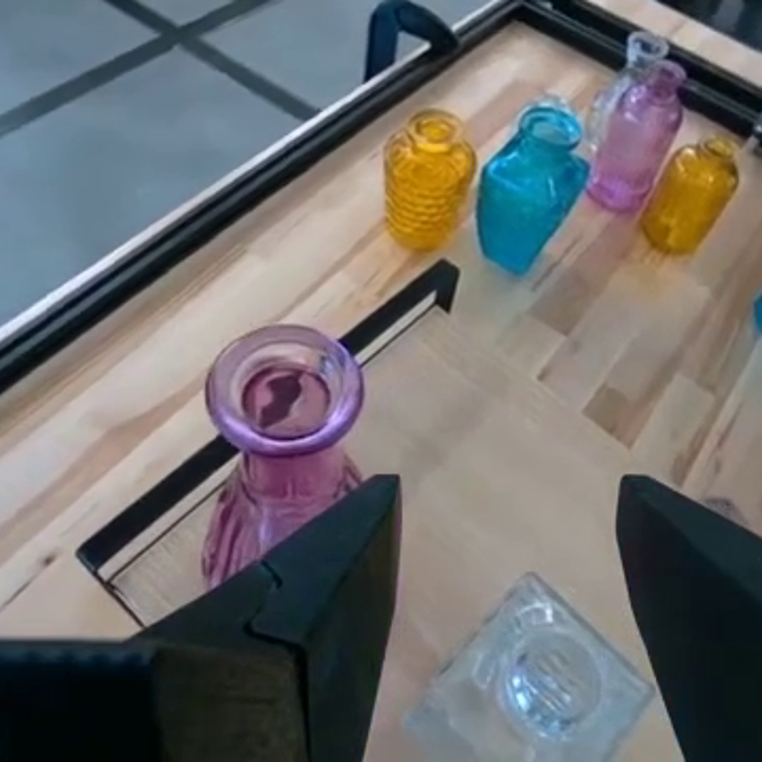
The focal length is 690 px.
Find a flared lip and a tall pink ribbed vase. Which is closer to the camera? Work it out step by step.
Flared lip: at (233, 426), depth ≈ 14.7 cm
Tall pink ribbed vase: at (648, 115), depth ≈ 58.2 cm
Depths: 14.7 < 58.2
Answer: flared lip
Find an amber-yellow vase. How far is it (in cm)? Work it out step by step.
Position in the image: (432, 157)
Edges: (430, 111), (430, 248)
Span in the image = 248 − 111 = 137 px
Actual span ≈ 10.8 cm
Depth = focal length × actual span / span in the image = 690 × 10.8 / 137 = 54.4 cm
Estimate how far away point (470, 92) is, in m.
0.71
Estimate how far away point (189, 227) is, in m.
0.54
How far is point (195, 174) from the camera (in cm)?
178.4
